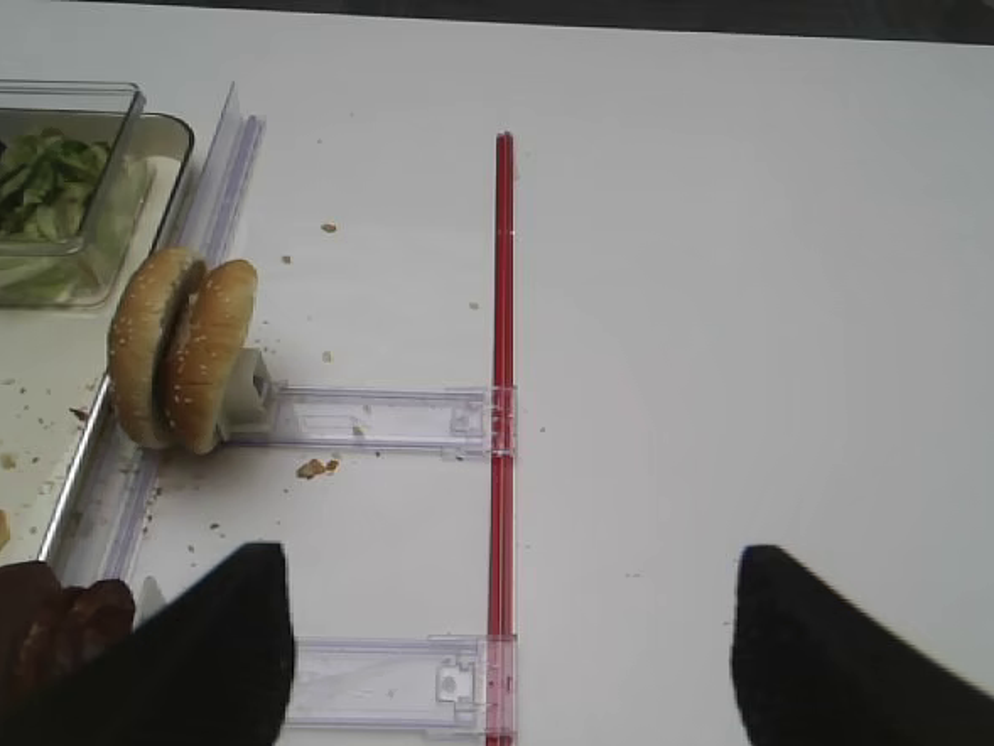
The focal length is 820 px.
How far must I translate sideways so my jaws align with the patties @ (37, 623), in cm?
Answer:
Left by 15.7 centimeters
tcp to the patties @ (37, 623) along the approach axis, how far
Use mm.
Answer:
128 millimeters
